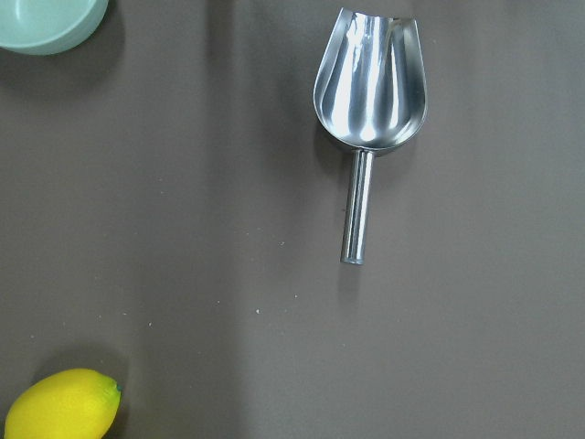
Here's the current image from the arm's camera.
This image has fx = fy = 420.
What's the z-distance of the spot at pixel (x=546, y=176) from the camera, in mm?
395mm
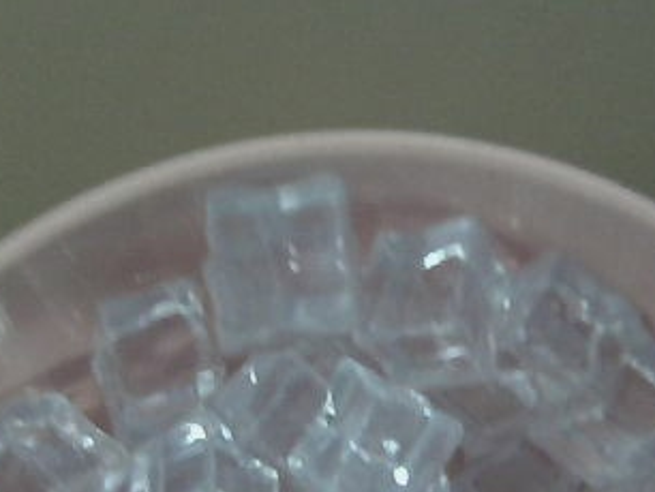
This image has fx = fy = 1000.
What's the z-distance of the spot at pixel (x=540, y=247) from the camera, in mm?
180mm
